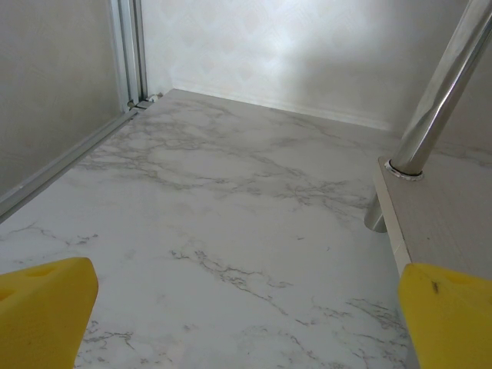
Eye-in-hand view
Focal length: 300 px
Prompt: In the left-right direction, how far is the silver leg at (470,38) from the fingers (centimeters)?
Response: Right 13.6 centimeters.

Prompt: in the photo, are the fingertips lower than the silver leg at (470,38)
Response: Yes.

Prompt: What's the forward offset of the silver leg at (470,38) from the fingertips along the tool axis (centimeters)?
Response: Approximately 13.9 centimeters.

